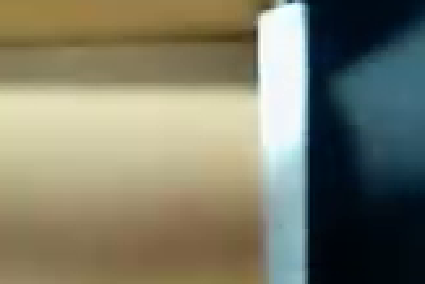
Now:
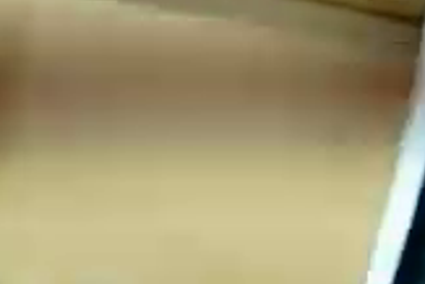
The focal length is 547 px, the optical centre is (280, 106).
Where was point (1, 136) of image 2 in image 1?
out of view
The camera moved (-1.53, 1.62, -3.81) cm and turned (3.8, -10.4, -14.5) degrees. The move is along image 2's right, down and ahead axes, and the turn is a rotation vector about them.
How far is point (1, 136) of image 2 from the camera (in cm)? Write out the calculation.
Same point in image 1: out of view, so can't triangulate
Depth ≈ 17.2 cm
